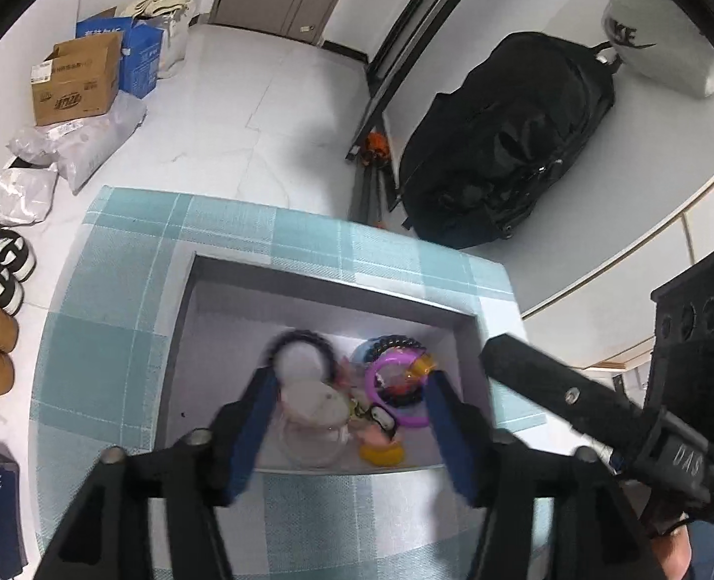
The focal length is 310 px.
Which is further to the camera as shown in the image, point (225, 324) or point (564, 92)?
point (564, 92)

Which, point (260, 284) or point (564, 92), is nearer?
point (260, 284)

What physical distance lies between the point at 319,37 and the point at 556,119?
2.15 metres

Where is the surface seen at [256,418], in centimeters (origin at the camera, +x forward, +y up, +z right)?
(8.7, -4.0, -3.1)

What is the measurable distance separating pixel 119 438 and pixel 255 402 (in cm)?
11.5

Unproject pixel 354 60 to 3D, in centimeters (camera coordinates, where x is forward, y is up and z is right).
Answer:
(182.1, 171.0, -0.3)

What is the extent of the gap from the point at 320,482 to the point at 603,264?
44.1 cm

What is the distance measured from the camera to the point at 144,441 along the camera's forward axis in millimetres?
126

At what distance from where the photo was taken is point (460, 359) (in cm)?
20.3

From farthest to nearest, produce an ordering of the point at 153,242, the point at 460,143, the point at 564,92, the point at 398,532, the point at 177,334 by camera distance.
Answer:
the point at 460,143, the point at 564,92, the point at 153,242, the point at 398,532, the point at 177,334

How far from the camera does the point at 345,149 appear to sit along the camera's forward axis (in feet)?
3.60

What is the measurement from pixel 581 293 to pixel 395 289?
36.3cm

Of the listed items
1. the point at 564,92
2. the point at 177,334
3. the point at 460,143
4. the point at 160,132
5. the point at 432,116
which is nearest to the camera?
the point at 177,334

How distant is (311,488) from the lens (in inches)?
6.15

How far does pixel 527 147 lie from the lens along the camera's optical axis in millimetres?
343

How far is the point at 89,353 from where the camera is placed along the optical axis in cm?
13.1

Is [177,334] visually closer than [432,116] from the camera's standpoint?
Yes

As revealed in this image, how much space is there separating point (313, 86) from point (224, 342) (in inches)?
61.22

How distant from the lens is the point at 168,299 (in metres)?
0.17

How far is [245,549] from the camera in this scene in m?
0.12

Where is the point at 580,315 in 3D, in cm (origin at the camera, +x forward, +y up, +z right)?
(48.8, -4.5, 44.1)

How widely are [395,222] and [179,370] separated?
82.0 centimetres

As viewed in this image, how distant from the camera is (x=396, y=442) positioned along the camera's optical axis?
174 mm
